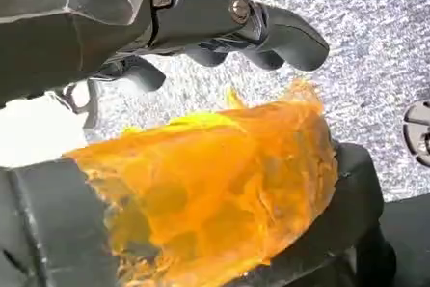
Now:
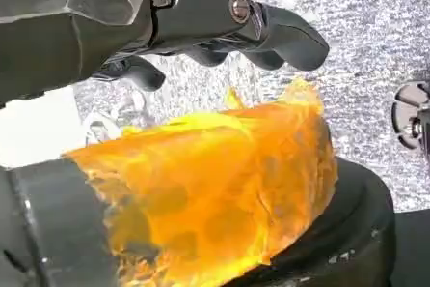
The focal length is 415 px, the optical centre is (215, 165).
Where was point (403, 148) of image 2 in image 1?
[424, 169]
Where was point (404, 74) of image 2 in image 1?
[408, 96]
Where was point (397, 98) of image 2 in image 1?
[406, 120]
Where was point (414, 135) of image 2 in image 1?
[429, 152]
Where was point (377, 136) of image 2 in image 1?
[395, 162]
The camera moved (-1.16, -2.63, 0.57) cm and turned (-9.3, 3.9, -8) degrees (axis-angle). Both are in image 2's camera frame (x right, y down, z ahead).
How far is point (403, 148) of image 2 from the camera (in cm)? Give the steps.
Match in image 1: (424, 169)
Lens distortion: small
Without the rotation = (424, 169) rotated by (9.3, -3.9, 8) degrees = (393, 129)
Disparity in y = 129 - 148 = -19 px
Pixels from centre = 129 - 165 = -36 px
Depth = (focal length · move down - pixels from centre · move ahead) / disparity = (415 · (-2.63) - (-36) · 0.57) / (-19) = (-1091.45 - (-20.52)) / (-19) = -1070.93 / (-19) = 56.4 cm
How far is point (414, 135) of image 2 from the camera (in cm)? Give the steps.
Match in image 1: (429, 152)
Lens distortion: small
Without the rotation = (429, 152) rotated by (9.3, -3.9, 8) degrees = (401, 113)
Disparity in y = 113 - 135 = -22 px
Pixels from centre = 113 - 165 = -52 px
Depth = (focal length · move down - pixels from centre · move ahead) / disparity = (415 · (-2.63) - (-52) · 0.57) / (-22) = (-1091.45 - (-29.64)) / (-22) = -1061.81 / (-22) = 48.3 cm
